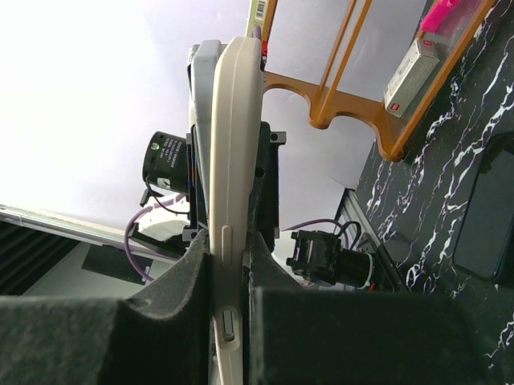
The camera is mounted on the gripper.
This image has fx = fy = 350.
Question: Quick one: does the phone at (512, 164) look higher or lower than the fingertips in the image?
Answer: Higher

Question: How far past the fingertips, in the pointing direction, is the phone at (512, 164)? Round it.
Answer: 15cm

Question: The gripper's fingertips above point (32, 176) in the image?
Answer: No

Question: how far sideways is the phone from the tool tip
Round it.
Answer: Right by 26cm

